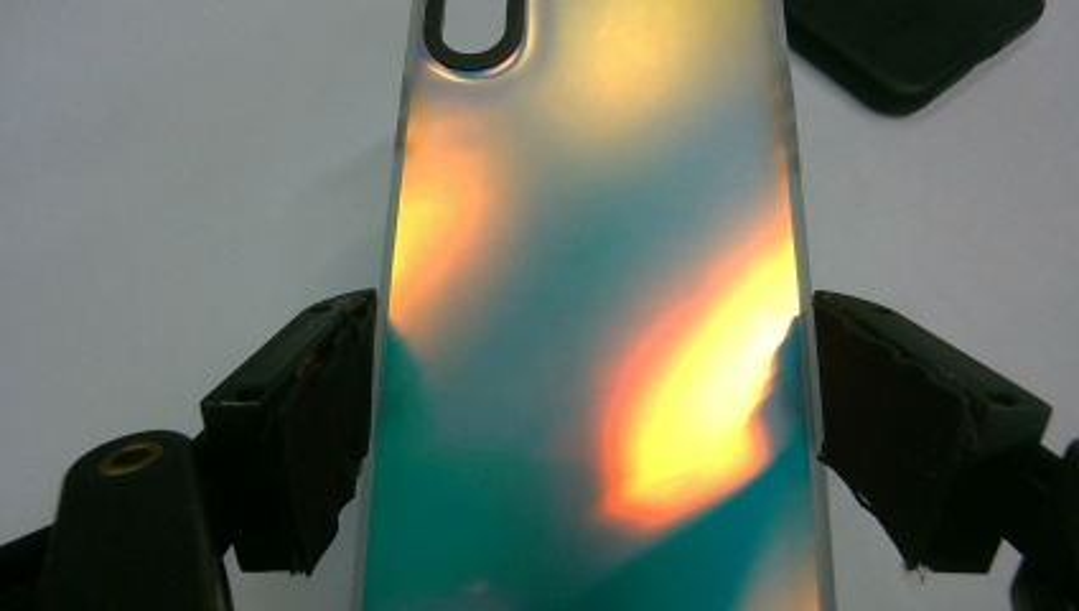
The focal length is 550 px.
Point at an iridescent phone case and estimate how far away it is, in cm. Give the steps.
Pixel: (594, 449)
Endpoints: (390, 305), (800, 305)
Size in pixels = 800 - 390 = 410 px
True size: about 6.2 cm
Distance from the camera = focal length * true size / size in pixels = 550 * 6.2 / 410 = 8.3 cm
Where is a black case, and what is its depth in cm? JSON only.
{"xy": [897, 47], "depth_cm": 18.0}
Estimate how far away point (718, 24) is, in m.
0.096
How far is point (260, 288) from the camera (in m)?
0.164
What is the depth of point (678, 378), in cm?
8.1
